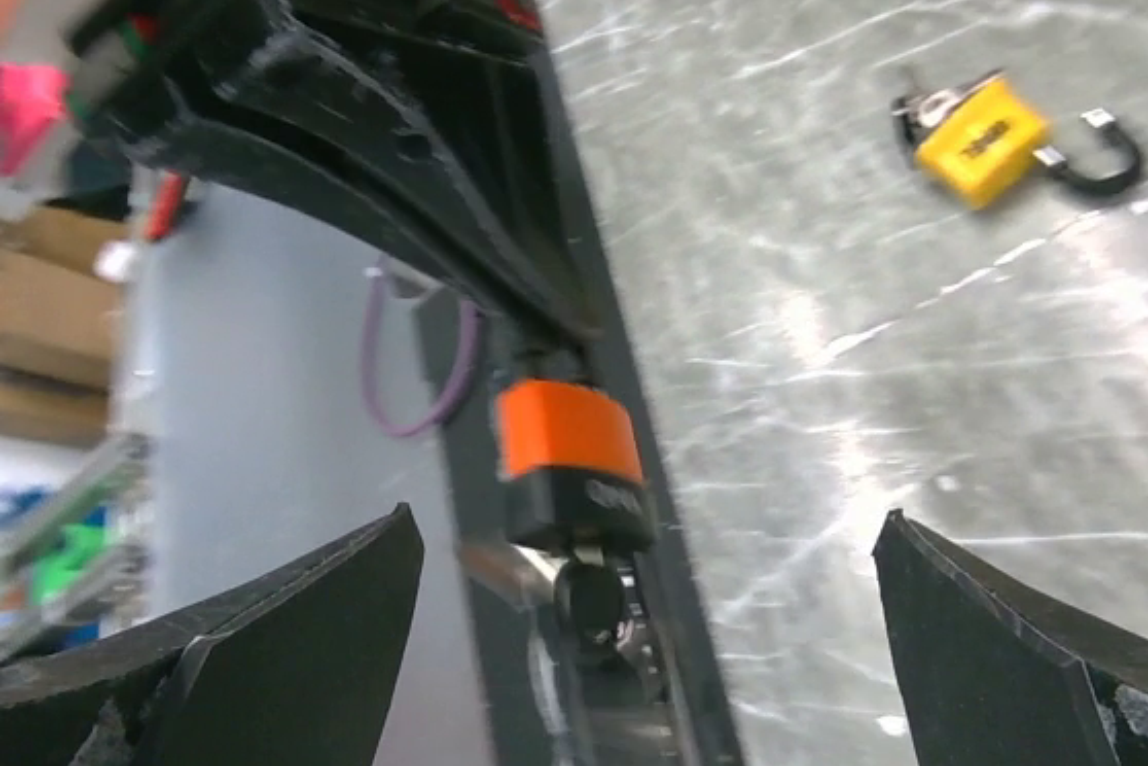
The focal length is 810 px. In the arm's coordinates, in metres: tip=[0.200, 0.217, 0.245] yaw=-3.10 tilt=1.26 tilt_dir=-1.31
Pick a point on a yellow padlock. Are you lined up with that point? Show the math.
Yellow padlock: at (984, 145)
Going straight down, the gripper lands at: (983, 630)
Error right in the image ≈ 0.032 m
Error up in the image ≈ 0.206 m
Image right, in the arm's axes = (cos(yaw), sin(yaw)) = (cos(-3.10), sin(-3.10)) = (-0.999, -0.042)
Image up, in the arm's axes = (-sin(yaw), cos(yaw)) = (0.042, -0.999)
Move = error right * image right + error up * image up = 0.032 * (-0.999, -0.042) + 0.206 * (0.042, -0.999) = (-0.023, -0.207) m
New position = tip + move = (0.200, 0.217) + (-0.023, -0.207) = (0.177, 0.010) m
Distance to move = sqrt((-0.023)^2 + (-0.207)^2) = 0.208 m
Lined up (within 0.02 m)? 0.208 >= 0.02, so no
